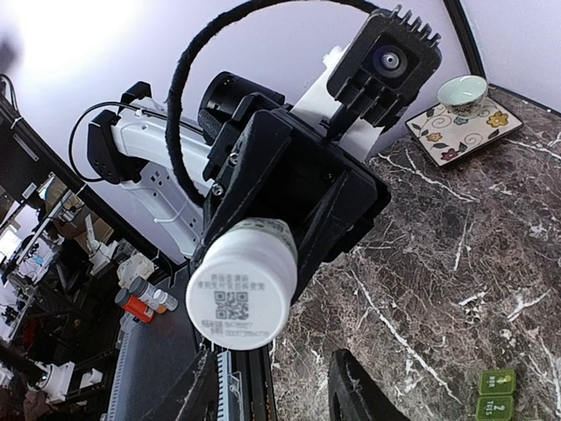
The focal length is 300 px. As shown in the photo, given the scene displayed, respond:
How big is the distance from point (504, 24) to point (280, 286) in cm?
72.3

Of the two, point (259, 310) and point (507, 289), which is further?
point (507, 289)

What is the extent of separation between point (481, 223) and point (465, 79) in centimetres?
35.2

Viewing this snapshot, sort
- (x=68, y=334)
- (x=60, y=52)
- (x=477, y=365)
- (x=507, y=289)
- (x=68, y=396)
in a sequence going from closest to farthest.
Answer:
(x=477, y=365)
(x=507, y=289)
(x=60, y=52)
(x=68, y=396)
(x=68, y=334)

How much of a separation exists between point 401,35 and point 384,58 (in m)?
0.013

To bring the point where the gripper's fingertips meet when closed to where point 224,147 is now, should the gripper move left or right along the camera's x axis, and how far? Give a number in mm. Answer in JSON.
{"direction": "left", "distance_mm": 27}

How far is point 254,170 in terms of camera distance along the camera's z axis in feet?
0.392

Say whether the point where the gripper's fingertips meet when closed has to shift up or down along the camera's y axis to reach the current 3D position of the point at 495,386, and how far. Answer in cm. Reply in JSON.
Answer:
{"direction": "down", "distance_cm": 13.2}

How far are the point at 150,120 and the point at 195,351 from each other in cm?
46.5

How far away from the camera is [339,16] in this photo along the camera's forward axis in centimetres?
53.7

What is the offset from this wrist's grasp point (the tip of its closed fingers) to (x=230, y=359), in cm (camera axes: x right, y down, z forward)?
(-7.7, 21.6, 40.4)

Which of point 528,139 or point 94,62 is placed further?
point 94,62

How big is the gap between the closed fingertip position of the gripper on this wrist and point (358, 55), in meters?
0.125

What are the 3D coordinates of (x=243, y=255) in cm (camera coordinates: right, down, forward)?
(-0.7, 1.0, 7.0)

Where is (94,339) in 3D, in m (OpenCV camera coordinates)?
(-1.906, 1.376, 2.632)

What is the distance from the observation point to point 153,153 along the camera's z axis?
0.322 meters

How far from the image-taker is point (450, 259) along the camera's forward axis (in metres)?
0.383

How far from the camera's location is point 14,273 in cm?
232.1

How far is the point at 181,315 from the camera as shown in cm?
67.6

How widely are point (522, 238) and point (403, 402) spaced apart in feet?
0.907

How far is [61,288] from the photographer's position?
2934 millimetres

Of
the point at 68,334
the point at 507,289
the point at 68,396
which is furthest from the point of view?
the point at 68,334

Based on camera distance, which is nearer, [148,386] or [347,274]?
[347,274]

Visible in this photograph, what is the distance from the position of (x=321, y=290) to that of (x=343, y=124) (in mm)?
394

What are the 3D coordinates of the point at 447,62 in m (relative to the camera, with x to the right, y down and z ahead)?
(0.444, -0.375, 0.608)

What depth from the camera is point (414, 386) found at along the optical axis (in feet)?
0.973

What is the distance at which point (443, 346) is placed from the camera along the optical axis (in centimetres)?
30.7
